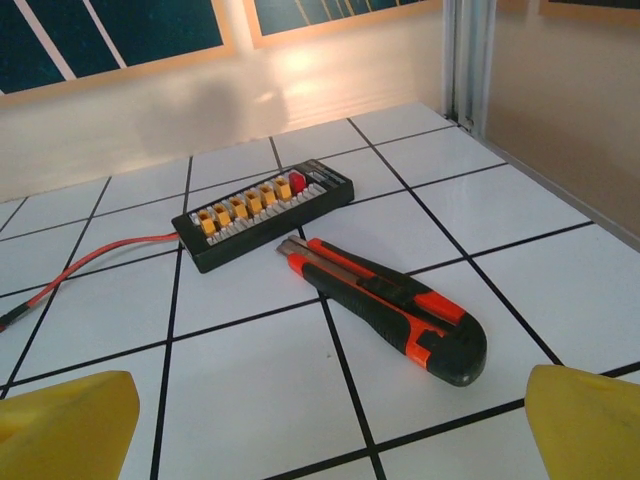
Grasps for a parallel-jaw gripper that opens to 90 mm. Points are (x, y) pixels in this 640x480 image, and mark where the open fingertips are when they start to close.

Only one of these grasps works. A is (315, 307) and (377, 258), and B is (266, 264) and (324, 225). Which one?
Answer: A

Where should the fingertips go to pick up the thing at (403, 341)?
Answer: [[332, 317], [399, 268]]

